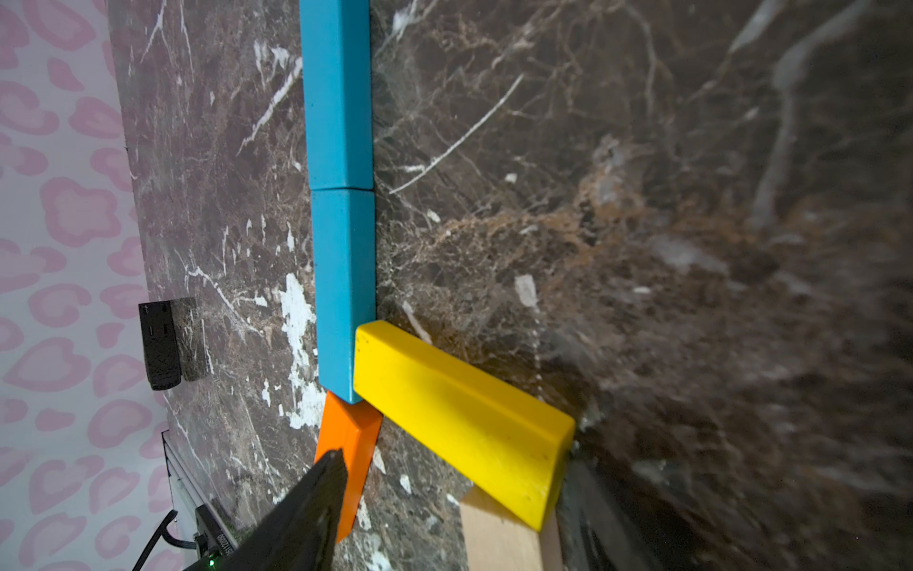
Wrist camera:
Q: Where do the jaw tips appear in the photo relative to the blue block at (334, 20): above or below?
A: Below
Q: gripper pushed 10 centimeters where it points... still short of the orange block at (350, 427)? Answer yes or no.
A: No
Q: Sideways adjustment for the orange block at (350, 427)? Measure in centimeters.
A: left 4.9
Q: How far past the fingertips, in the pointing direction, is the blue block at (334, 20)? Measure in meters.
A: 0.085
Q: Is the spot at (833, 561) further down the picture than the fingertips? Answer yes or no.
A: Yes
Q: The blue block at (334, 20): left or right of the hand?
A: left
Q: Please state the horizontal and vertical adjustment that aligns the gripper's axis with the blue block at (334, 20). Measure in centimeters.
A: left 4.6, up 11.7
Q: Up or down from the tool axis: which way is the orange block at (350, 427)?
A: down
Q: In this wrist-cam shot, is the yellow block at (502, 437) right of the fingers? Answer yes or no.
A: Yes
